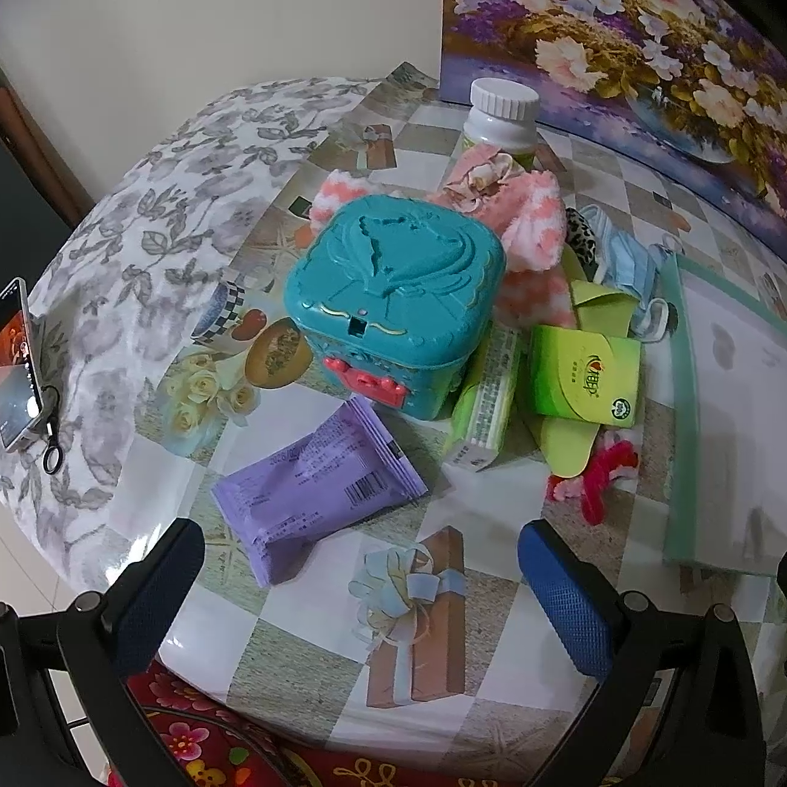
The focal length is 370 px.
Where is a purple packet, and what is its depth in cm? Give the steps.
Location: (345, 471)
Edge pixels: (239, 538), (395, 442)
Size in the image = √((395 - 239)² + (538 - 442)²) = 183 px
Real size ≈ 9.5 cm
Distance = focal length · real size / size in the image = 370 · 9.5 / 183 = 19.2 cm
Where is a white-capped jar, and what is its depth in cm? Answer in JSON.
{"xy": [503, 113], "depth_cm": 17.5}
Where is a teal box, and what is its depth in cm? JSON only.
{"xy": [388, 296], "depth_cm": 13.1}
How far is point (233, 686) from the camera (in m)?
0.159
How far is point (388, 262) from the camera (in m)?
0.134
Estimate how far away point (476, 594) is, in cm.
16.8
